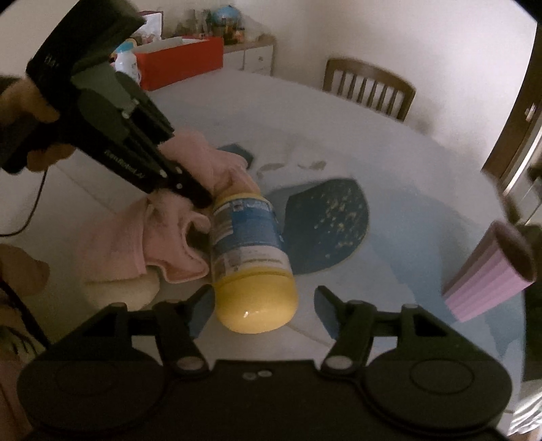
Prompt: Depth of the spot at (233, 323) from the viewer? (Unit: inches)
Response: 6.2 in.

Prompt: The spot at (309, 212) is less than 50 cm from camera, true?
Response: Yes.

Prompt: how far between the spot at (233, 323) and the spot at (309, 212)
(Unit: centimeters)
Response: 18.1 cm.

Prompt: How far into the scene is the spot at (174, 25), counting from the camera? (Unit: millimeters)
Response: 786 mm.

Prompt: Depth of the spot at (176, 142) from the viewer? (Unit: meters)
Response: 0.189 m.

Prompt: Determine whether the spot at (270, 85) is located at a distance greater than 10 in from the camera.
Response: Yes.

